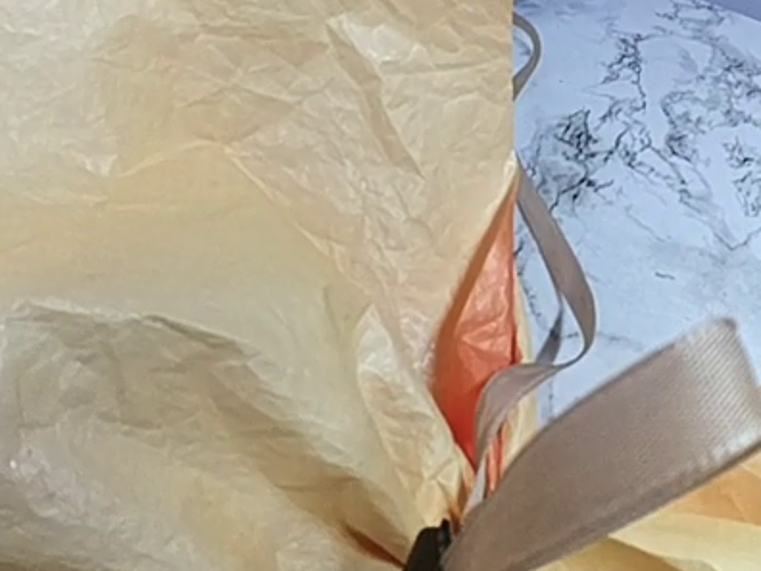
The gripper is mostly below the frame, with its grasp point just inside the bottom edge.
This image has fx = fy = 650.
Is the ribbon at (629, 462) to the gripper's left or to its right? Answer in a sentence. The answer is right.
